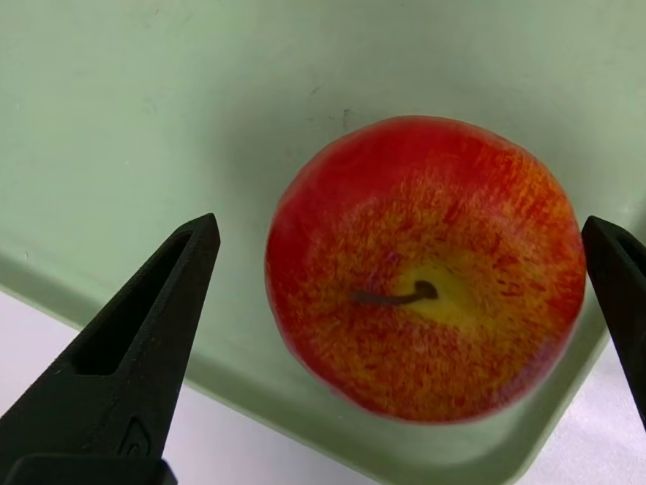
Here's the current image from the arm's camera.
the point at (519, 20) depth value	146 mm
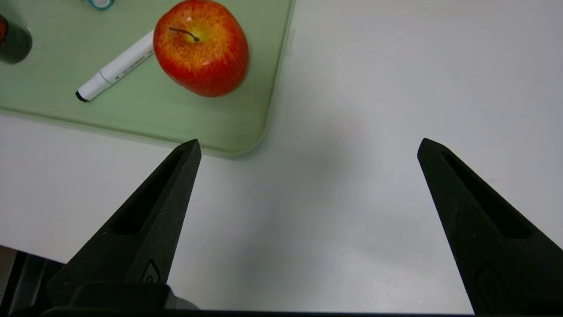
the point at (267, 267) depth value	264 mm
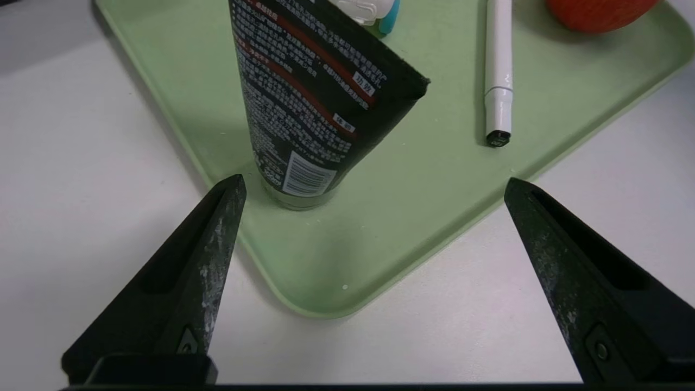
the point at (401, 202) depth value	211 mm
